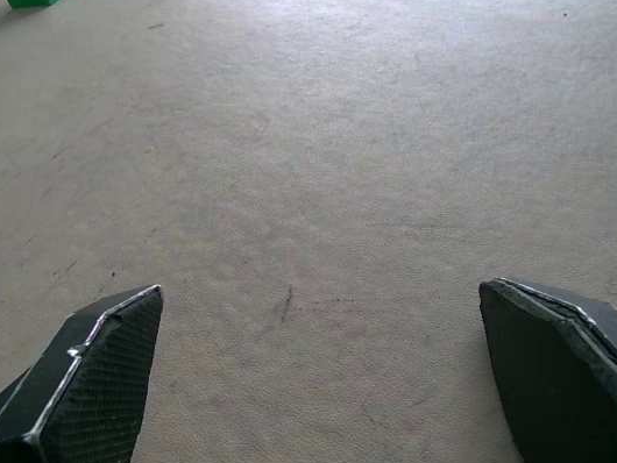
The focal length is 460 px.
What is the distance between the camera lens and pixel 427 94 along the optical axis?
168 millimetres

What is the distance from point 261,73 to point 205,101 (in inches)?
1.07

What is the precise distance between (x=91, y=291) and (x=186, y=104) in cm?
9.2

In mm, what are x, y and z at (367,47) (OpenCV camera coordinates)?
(25, -78, 199)

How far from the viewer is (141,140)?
0.169 meters

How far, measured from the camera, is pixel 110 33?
0.798 feet

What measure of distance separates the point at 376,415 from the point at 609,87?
0.459 feet

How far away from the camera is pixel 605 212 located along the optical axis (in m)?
0.123

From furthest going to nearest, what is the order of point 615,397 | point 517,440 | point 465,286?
point 465,286
point 517,440
point 615,397

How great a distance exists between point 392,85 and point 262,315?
0.107 m

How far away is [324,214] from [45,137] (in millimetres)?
122

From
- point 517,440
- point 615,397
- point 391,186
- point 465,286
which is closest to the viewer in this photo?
point 615,397

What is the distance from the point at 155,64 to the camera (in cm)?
21.1

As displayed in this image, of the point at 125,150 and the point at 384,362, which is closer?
the point at 384,362

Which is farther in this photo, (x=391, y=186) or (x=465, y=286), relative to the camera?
(x=391, y=186)

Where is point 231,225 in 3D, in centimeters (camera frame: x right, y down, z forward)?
(-2.3, -0.2, 13.3)

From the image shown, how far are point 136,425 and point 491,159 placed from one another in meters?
0.119

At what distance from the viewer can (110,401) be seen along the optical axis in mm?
71

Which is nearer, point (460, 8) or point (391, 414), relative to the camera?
point (391, 414)

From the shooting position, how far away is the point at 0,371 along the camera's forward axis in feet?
0.344

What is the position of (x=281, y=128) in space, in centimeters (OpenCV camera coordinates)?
(-1.0, -3.6, 16.3)

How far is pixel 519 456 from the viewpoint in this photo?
0.086 m

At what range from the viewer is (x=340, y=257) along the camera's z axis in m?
0.121
